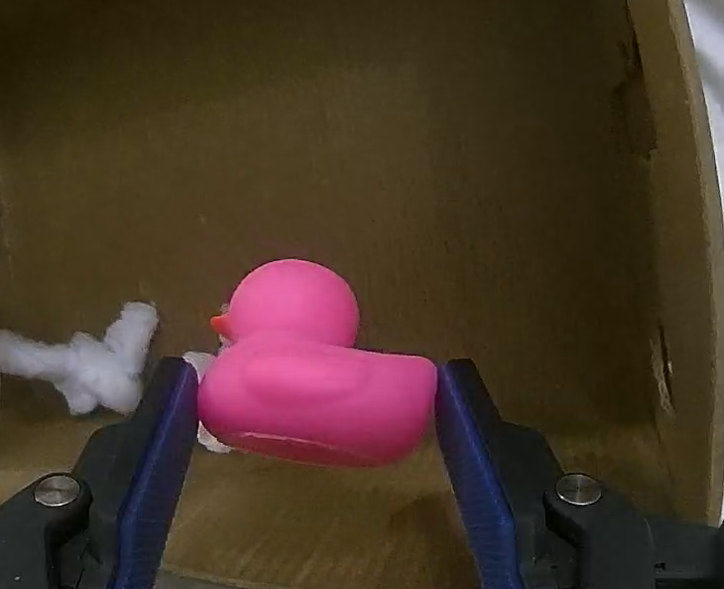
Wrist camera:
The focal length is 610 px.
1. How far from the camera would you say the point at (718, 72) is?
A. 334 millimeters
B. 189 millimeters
B.
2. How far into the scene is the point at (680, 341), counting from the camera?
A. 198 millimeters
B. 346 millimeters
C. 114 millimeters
C.
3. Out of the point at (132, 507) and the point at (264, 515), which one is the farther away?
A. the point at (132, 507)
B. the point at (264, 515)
B.
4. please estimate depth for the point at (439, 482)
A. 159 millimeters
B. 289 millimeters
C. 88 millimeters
A.
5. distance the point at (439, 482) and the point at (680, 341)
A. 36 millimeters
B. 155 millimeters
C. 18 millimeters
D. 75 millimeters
D.
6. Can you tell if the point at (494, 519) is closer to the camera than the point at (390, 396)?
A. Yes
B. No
A.
